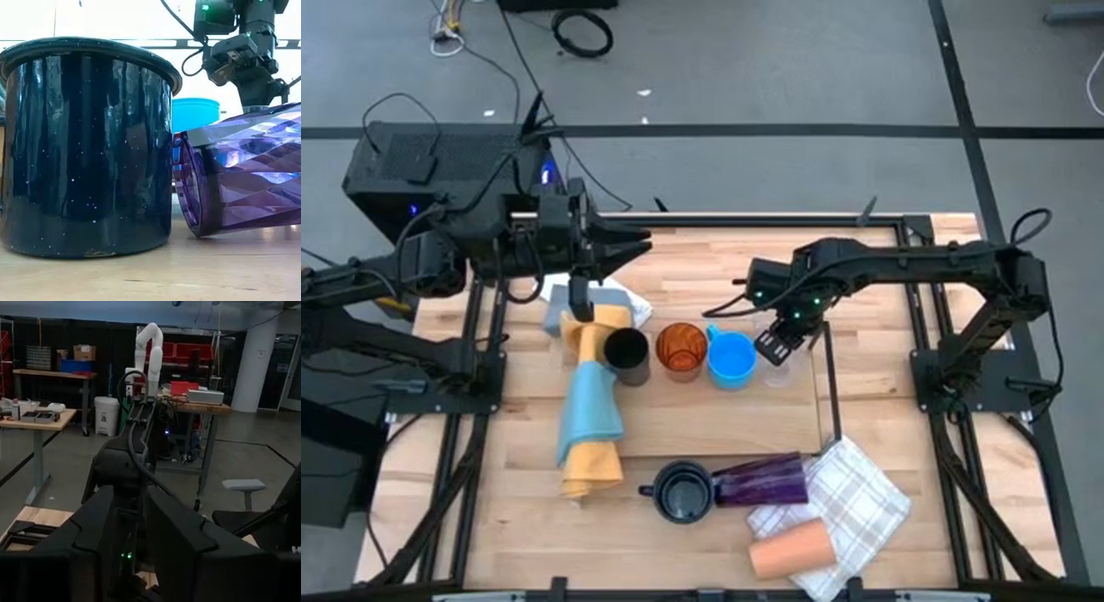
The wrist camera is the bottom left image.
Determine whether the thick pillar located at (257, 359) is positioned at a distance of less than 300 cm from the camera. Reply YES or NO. NO.
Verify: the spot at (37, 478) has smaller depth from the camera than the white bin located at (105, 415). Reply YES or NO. YES.
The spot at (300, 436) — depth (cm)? 557.9 cm.
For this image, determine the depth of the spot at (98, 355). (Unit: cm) 479.8 cm.
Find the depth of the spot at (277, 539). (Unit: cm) 72.6 cm.
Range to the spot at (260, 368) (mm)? 6000 mm.
